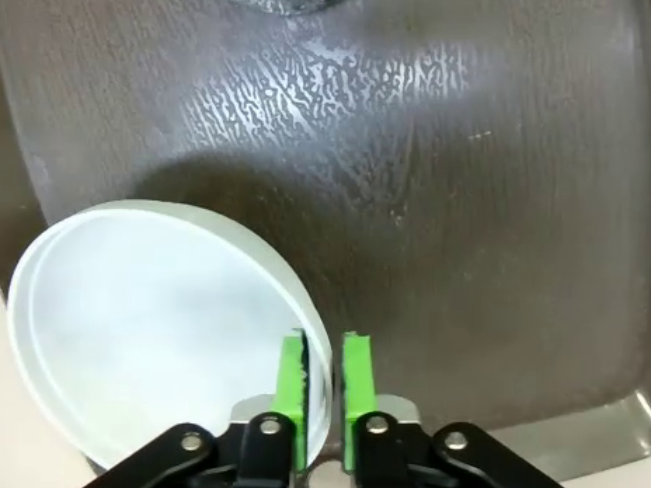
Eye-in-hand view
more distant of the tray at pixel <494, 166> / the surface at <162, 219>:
The tray at pixel <494, 166>
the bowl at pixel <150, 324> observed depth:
16.5 cm
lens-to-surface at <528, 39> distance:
14.8 cm
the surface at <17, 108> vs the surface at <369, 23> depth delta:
2.3 cm
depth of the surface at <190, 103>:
16.7 cm
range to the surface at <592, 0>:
13.9 cm
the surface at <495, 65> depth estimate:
15.3 cm
